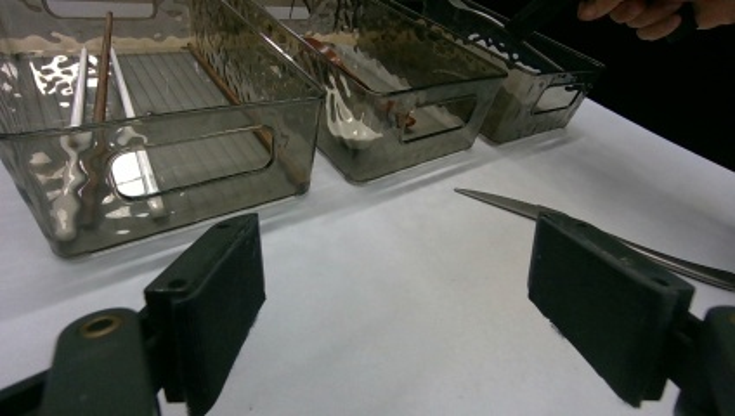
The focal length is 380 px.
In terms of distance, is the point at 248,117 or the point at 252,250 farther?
the point at 248,117

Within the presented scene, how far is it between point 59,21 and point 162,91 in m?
0.112

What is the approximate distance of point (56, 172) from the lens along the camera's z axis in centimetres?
16.1

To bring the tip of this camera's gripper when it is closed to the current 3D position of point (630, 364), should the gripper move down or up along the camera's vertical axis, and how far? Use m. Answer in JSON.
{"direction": "down", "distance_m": 0.022}

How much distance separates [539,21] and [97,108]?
15.18 inches

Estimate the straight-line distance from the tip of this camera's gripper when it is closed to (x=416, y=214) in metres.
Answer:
0.168

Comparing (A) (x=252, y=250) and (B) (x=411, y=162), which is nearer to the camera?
(A) (x=252, y=250)

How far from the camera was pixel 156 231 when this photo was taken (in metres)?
0.211

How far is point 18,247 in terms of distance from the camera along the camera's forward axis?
193 mm

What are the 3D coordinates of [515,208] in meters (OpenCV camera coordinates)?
(0.121, 0.000, 0.307)

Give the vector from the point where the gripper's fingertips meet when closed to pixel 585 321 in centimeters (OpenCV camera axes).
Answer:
(3.8, 1.7, -3.2)

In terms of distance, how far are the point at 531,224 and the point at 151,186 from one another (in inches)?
10.81

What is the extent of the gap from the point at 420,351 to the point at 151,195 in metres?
0.163

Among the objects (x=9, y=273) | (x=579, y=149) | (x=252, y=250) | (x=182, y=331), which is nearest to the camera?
(x=182, y=331)

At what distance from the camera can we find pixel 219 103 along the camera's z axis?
33.3 centimetres

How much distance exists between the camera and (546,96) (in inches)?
14.60

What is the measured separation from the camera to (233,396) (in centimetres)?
16.3

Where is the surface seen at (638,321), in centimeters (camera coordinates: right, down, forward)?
(5.0, 2.1, 6.8)

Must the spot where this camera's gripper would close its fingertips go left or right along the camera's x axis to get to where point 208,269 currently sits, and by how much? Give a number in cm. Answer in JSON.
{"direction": "left", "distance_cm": 3.9}

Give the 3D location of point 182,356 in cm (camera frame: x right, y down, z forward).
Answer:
(-3.1, 2.5, 6.3)

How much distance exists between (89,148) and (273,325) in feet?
0.381

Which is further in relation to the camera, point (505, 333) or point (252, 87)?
point (252, 87)

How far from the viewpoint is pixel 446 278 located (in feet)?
0.786

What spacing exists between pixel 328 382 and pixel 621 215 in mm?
306

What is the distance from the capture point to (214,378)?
0.069m

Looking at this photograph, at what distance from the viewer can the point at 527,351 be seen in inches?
8.34

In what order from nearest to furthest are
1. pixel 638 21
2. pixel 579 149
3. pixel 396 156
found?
1. pixel 396 156
2. pixel 638 21
3. pixel 579 149
